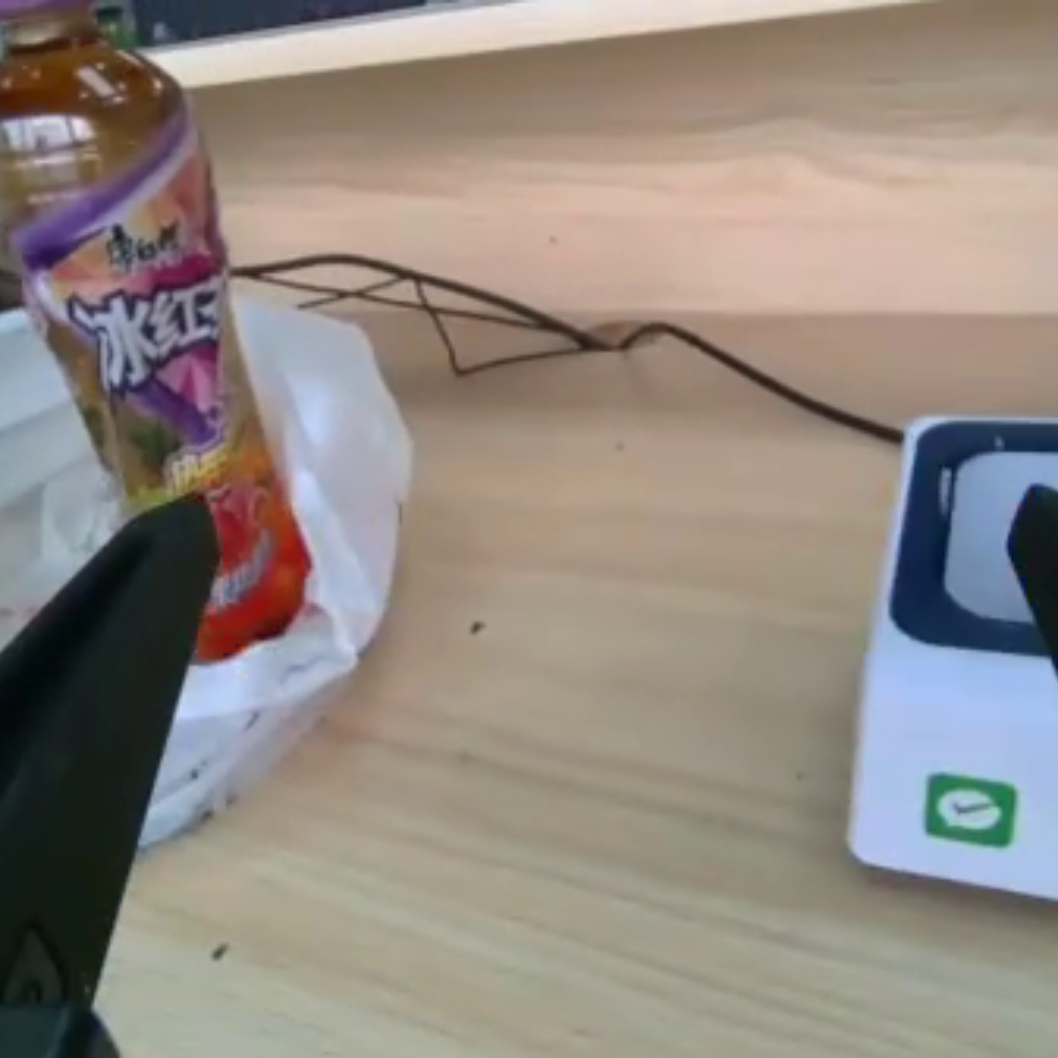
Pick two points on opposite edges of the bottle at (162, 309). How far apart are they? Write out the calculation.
Actual size: about 5.3 cm
Opposite edges: (51, 346), (224, 289)
Size in the image = sqrt((224 - 51)^2 + (346 - 289)^2) = 182 px
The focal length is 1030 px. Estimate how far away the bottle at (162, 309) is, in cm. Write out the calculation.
Depth = focal length * actual size / size in the image = 1030 * 5.3 / 182 = 30.0 cm
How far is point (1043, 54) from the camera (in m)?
0.483
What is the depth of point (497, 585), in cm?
39.1
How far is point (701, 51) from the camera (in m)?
0.542
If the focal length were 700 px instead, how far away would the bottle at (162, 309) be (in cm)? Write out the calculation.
Depth = focal length * actual size / size in the image = 700 * 5.3 / 182 = 20.4 cm
